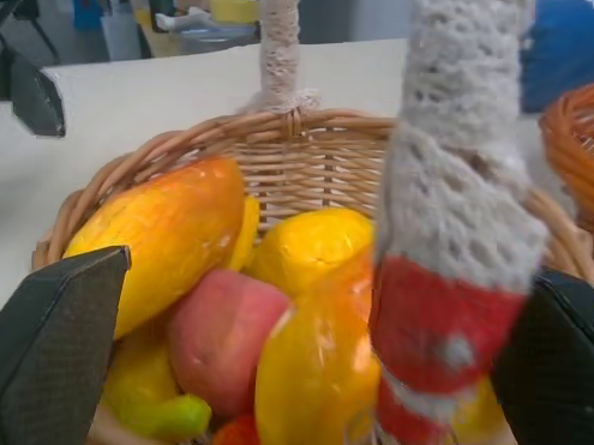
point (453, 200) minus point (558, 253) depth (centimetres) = -11.9
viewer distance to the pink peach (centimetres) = 17.0
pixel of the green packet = not in frame
